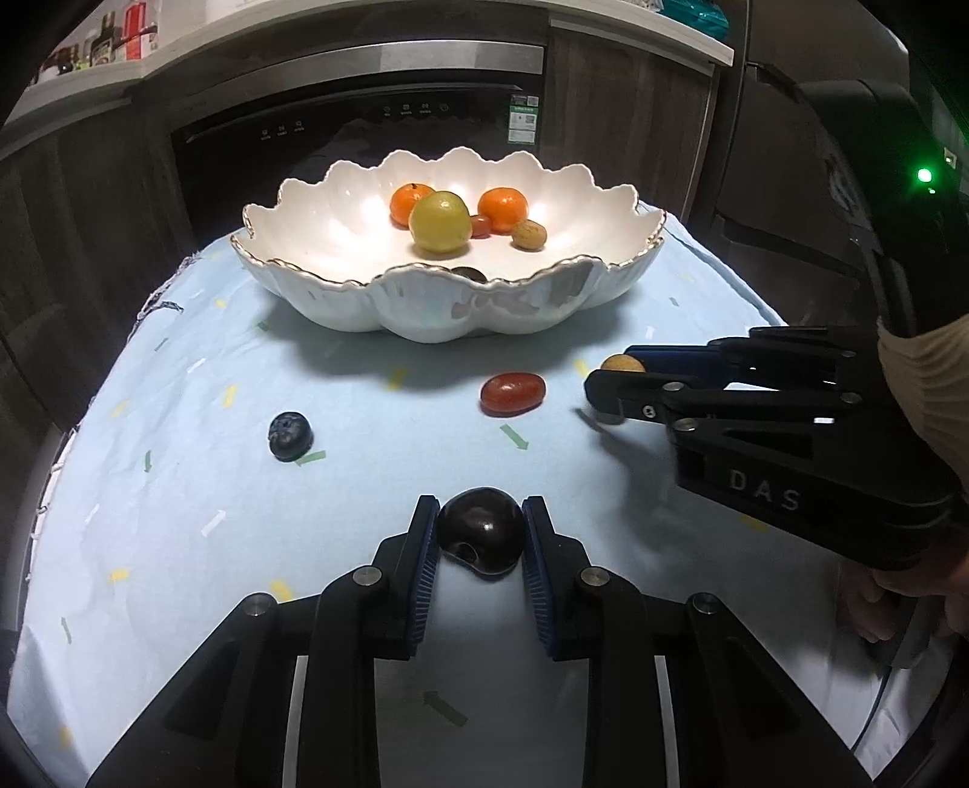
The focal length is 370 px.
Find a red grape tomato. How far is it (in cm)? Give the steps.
Location: (512, 393)
Edge pixels: (480, 393), (545, 393)
Apparent size = 545 − 480 = 65 px
True size ≈ 3.0 cm
Depth = focal length × true size / apparent size = 370 × 3.0 / 65 = 17.1 cm
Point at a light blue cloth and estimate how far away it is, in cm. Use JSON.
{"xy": [182, 546], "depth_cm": 11.2}
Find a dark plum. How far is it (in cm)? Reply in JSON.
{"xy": [480, 537], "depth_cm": 10.2}
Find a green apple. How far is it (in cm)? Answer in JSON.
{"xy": [441, 222], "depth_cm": 23.2}
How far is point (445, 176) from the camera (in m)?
0.31
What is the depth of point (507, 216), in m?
0.28
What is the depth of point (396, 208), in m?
0.28
